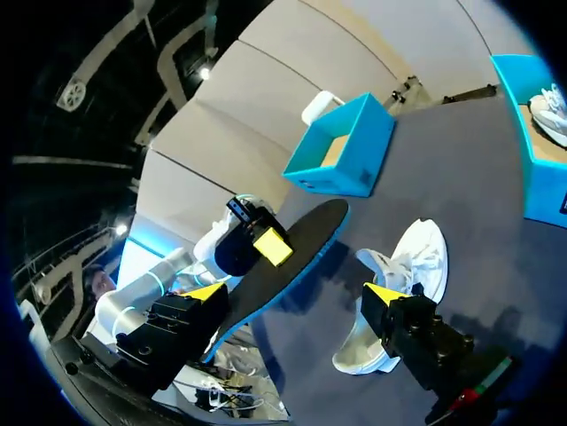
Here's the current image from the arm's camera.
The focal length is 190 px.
Can you estimate how far the shoe seen at x=402, y=275 is from the insole seen at x=306, y=238 in millimetres? Number only.
147
Can you estimate how far the spot at x=399, y=90 is from the spot at x=209, y=183 in millimetres? Number only.
2392
Can you estimate how far the spot at x=331, y=115 is from the spot at x=427, y=96 in millimetres? Number only.
1664
Can you estimate how far the spot at x=266, y=327 is from the spot at x=331, y=158 in millimetres? Number only.
726
How far does the camera sit from the shoe seen at x=402, y=275 in millimetres? Number only.
210
the camera and the insole seen at x=306, y=238 more than 120 millimeters apart?
Yep
How far is the spot at x=209, y=183 beyond the spot at x=331, y=115 as seen from the camera in millimetres? Number only.
849
